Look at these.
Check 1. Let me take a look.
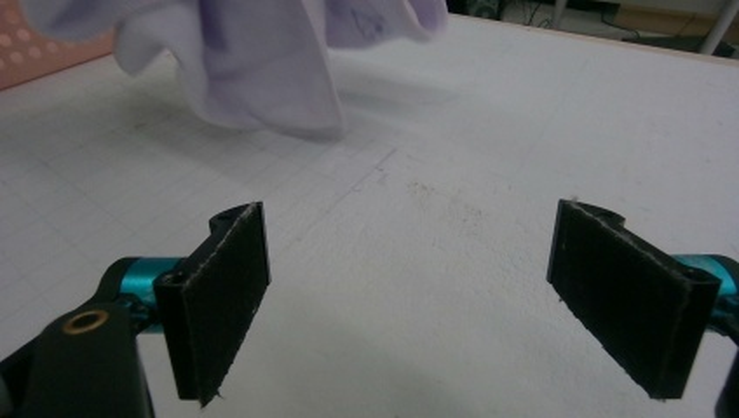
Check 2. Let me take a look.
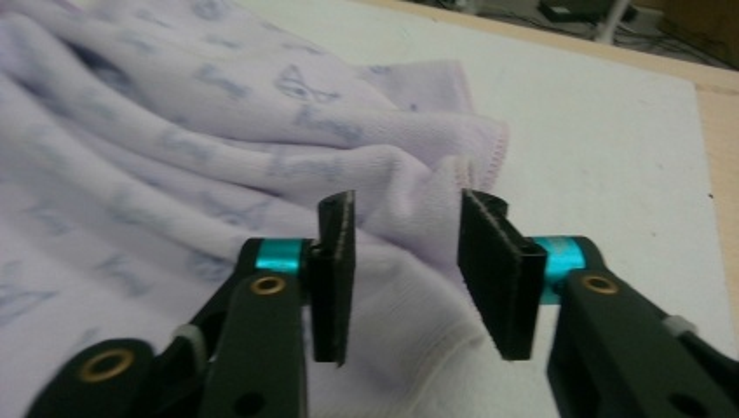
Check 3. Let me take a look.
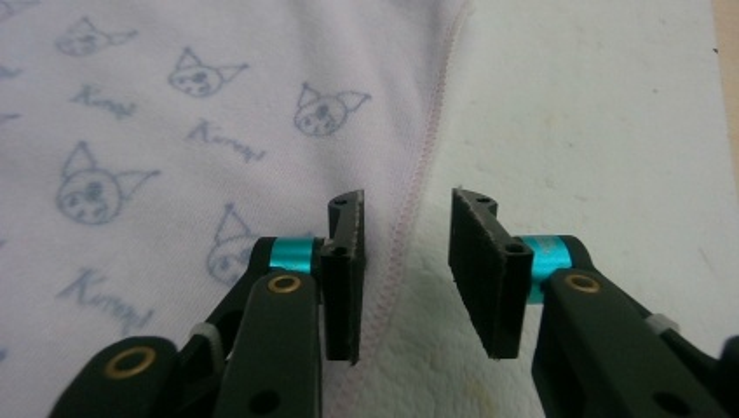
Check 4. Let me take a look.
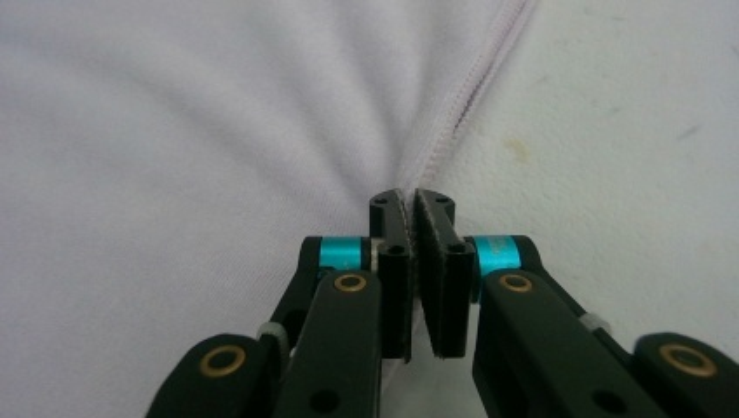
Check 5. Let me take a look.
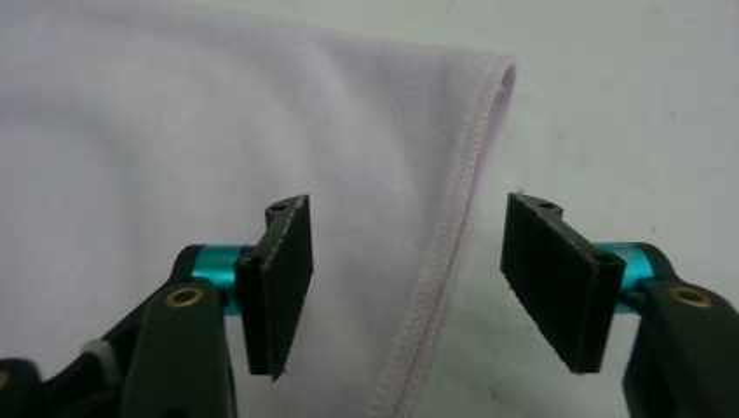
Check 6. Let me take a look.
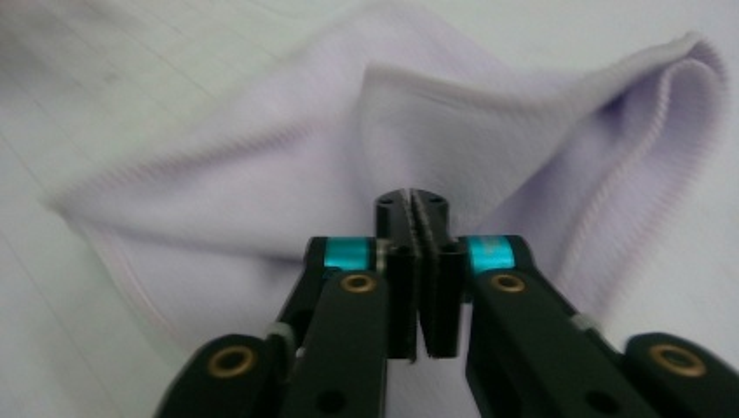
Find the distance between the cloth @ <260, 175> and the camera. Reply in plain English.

Somewhere near 18.2 cm.

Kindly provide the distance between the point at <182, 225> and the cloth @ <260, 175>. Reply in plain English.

They're about 4.2 cm apart.

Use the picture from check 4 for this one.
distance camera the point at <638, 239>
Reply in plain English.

Depth: 11.1 cm.

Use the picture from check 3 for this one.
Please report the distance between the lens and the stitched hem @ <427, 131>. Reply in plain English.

The depth is 14.2 cm.

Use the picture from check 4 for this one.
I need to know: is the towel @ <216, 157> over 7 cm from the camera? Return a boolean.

True

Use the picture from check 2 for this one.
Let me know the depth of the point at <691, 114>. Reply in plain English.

Somewhere near 24.1 cm.

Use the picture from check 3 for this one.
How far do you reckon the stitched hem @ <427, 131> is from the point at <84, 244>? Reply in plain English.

roughly 11.9 cm

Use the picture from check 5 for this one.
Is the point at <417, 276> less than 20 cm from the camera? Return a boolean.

True

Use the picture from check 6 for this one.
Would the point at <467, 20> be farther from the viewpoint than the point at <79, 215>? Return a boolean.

True

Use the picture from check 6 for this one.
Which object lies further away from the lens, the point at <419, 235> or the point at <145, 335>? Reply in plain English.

I think the point at <145, 335>.

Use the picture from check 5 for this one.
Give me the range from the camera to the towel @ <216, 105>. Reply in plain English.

The camera is 16.7 cm from the towel @ <216, 105>.

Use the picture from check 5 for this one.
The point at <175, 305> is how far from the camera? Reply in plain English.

Its depth is about 6.2 cm.

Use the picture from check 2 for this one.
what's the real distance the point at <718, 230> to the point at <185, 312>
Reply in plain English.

23.8 cm

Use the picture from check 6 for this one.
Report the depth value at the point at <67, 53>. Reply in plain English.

Roughly 24.7 cm from the viewpoint.

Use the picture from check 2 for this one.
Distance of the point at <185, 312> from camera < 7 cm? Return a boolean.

False

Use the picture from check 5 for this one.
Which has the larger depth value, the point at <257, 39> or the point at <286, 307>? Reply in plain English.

Farther: the point at <257, 39>

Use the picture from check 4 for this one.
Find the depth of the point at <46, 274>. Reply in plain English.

It's 13.6 cm away.

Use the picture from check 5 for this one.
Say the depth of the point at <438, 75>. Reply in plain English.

That's 16.4 cm.

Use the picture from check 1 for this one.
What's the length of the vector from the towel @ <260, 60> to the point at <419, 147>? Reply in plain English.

About 11.5 cm apart.

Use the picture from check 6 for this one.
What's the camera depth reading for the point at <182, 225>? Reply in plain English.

About 16.3 cm.

